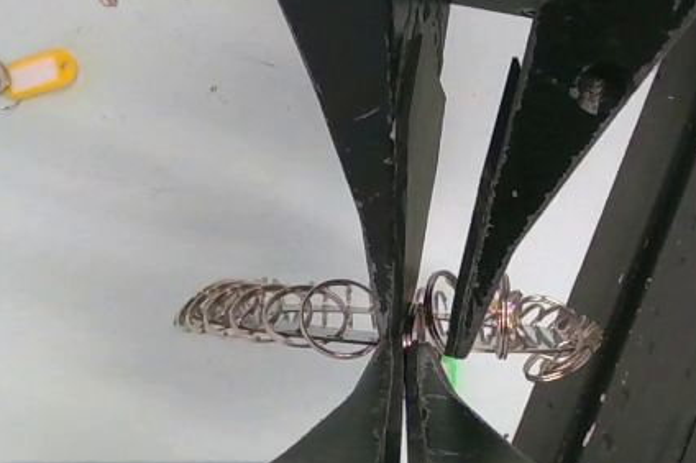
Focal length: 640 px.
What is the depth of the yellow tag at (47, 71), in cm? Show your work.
Physical span ≈ 4.2 cm
Edges: (10, 84), (76, 62)
Apparent span = √((76 - 10)² + (84 - 62)²) = 70 px
Depth = focal length × physical span / apparent span = 640 × 4.2 / 70 = 38.4 cm
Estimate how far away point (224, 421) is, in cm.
38.7
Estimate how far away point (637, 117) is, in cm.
40.1
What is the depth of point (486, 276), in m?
0.129
